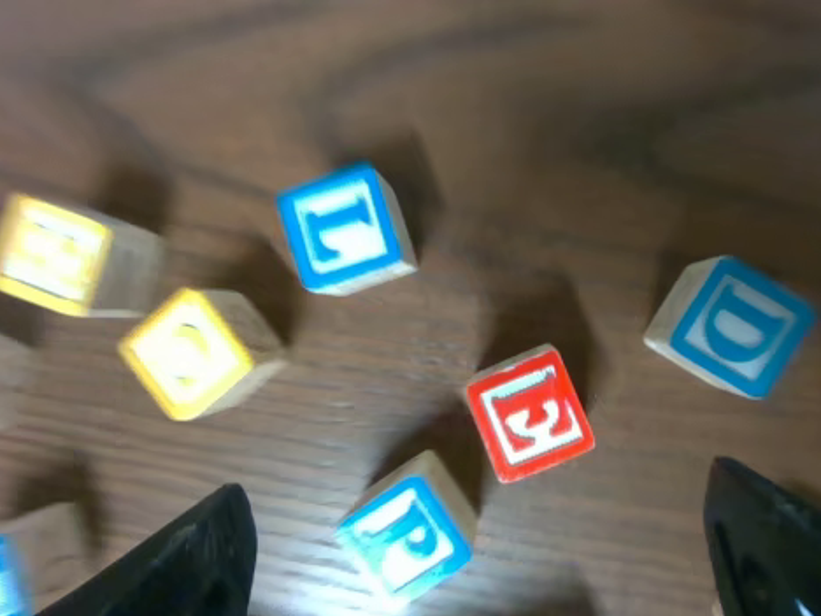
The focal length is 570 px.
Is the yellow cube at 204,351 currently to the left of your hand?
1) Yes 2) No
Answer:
1
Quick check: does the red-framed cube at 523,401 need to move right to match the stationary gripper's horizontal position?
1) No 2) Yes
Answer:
1
